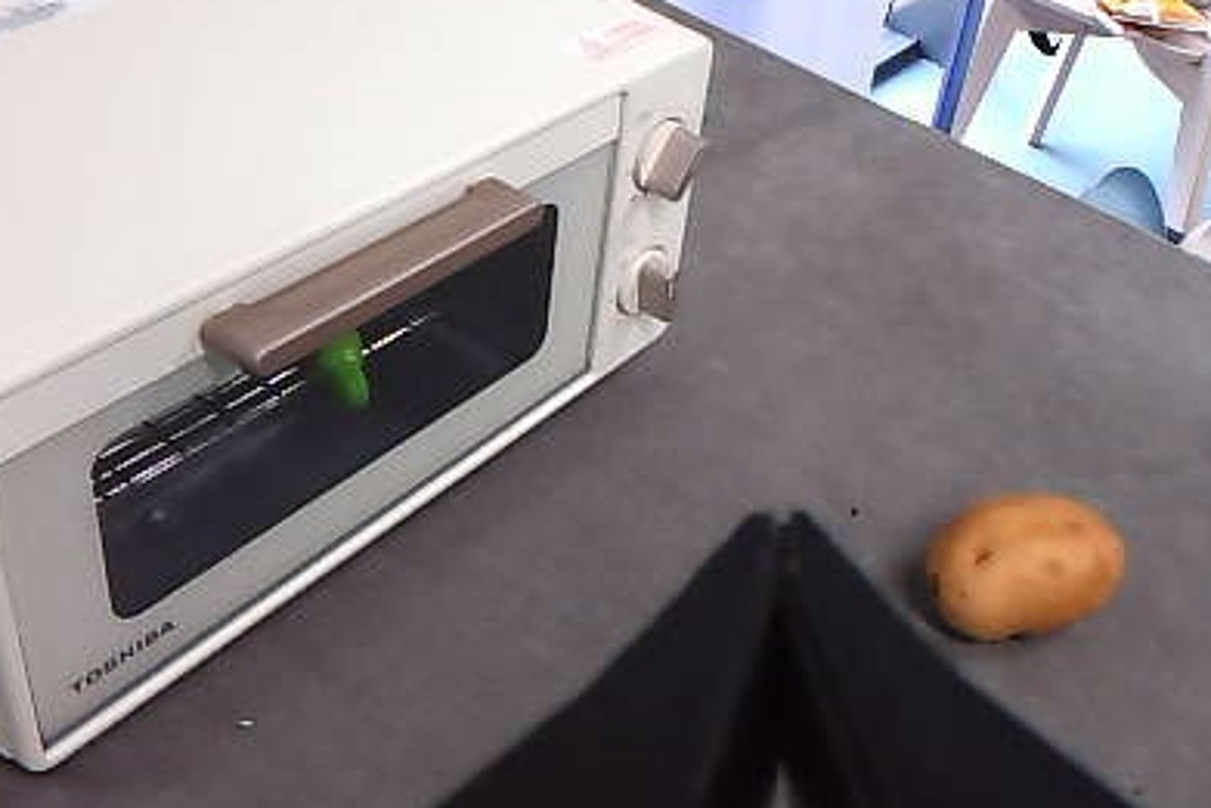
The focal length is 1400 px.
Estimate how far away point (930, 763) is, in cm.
8.5
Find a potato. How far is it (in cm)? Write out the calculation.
Pixel: (1023, 561)
Edges: (931, 577), (1121, 550)
Size in the image = √((1121 − 931)² + (577 − 550)²) = 192 px
Physical size ≈ 8.8 cm
Distance = focal length × physical size ÷ size in the image = 1400 × 8.8 ÷ 192 = 64.2 cm
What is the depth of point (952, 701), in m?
0.093
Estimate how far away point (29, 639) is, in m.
0.462
